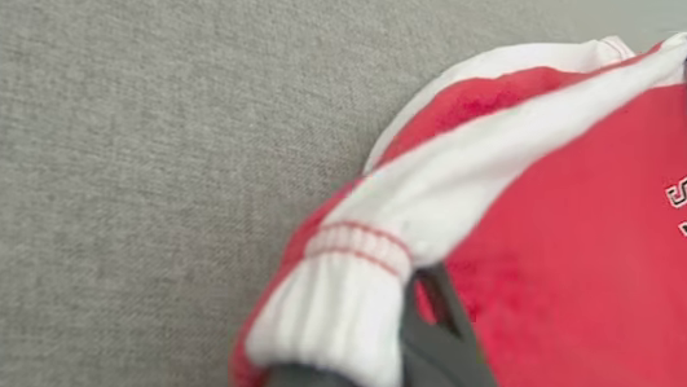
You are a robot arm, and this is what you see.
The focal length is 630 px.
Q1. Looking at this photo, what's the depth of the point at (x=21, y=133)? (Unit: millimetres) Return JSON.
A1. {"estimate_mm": 131}

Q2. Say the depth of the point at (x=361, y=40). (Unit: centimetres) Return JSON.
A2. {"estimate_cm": 21}

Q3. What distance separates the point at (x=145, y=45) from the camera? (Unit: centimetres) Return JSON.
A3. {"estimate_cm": 16}

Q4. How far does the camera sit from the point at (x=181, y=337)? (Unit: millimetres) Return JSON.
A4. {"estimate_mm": 130}

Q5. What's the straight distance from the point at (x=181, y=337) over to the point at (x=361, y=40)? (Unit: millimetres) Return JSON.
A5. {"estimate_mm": 123}

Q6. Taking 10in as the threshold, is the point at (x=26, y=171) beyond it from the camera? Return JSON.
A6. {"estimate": false}

